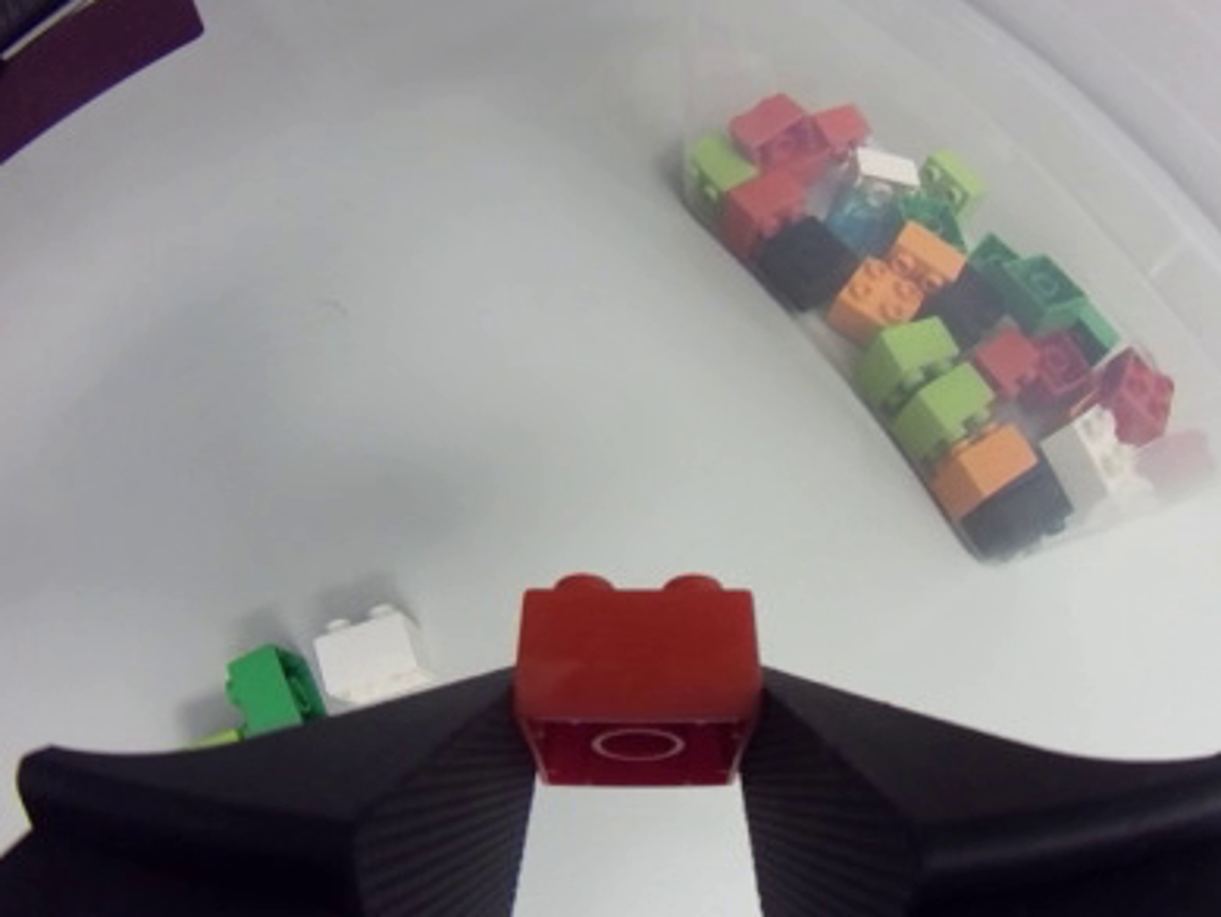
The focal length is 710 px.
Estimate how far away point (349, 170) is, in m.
0.32
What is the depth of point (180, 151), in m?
0.33
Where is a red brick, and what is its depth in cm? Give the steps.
Pixel: (640, 680)
Opposite edges: (514, 678), (762, 684)
Size in the image = √((762 - 514)² + (684 - 678)²) = 248 px
Actual size ≈ 3.2 cm
Distance = focal length × actual size / size in the image = 710 × 3.2 / 248 = 9.2 cm
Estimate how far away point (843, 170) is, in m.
0.21
